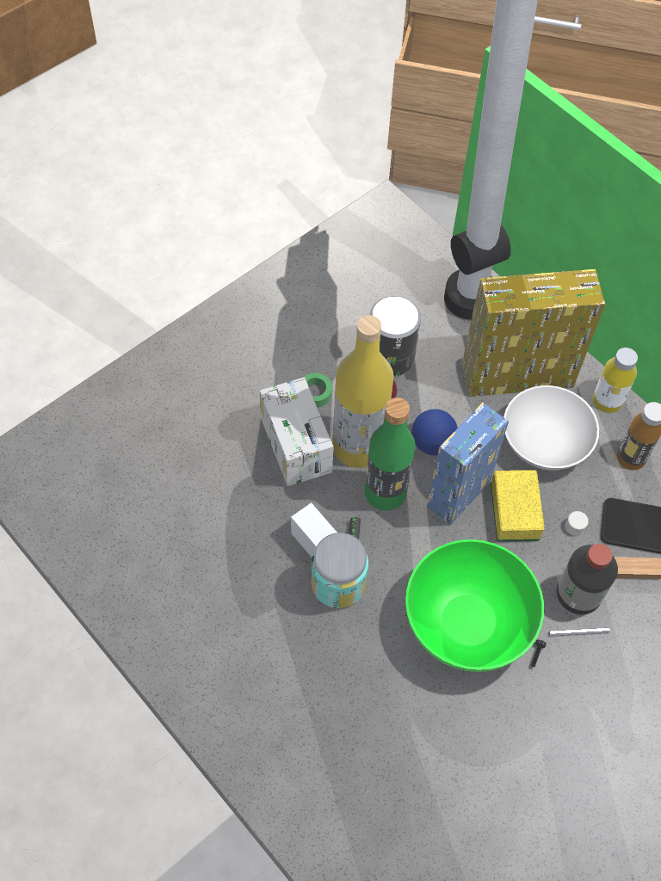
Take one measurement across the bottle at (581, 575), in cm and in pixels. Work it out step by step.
Physical size ≈ 6.0 cm
Edges: (565, 567), (608, 589)
Size in pixels = sqrt((608 - 565)^2 + (589 - 567)^2) = 48 px
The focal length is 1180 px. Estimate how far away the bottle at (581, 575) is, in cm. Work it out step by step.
Depth = focal length * physical size / size in pixels = 1180 * 6.0 / 48 = 147.5 cm
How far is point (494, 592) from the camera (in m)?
1.590
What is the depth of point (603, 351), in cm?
214.5
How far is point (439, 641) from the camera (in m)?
1.554
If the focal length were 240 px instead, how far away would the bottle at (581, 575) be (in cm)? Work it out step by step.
Depth = focal length * physical size / size in pixels = 240 * 6.0 / 48 = 30.0 cm
